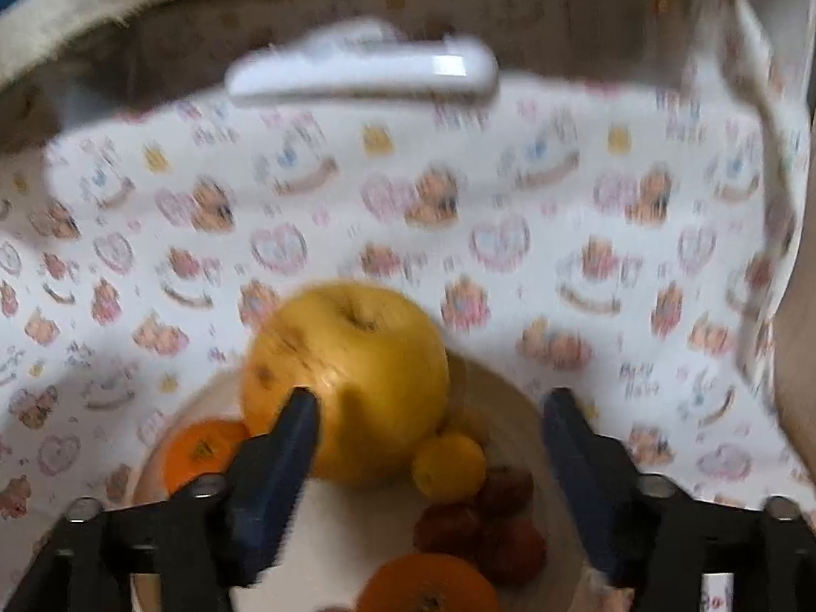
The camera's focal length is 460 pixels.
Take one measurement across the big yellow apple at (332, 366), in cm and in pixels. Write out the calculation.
Physical size ≈ 7.7 cm
Edges: (265, 321), (429, 433)
Size in pixels = √((429 − 265)² + (433 − 321)²) = 199 px
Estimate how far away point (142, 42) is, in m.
0.245
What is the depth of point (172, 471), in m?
0.156
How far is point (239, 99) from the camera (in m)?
0.213
